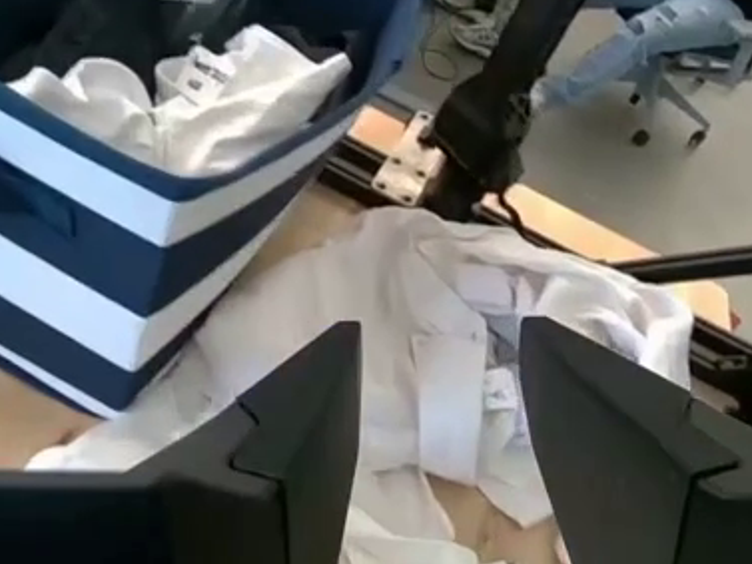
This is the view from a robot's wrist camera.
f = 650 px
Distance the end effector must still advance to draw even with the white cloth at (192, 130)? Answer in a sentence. That'd be 0.334 m.
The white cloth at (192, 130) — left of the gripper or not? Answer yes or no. yes
